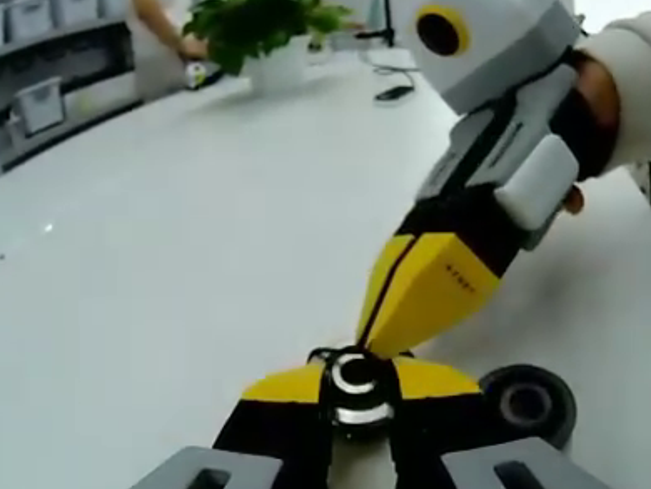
Prompt: What's the camera's distance to pixel (558, 384)?
Response: 0.102m

Prompt: Estimate how far from the lens pixel (613, 75) is.
Response: 0.114m

Prompt: Need the farther of pixel (349, 55) and pixel (558, 242) from the camera.
Response: pixel (349, 55)

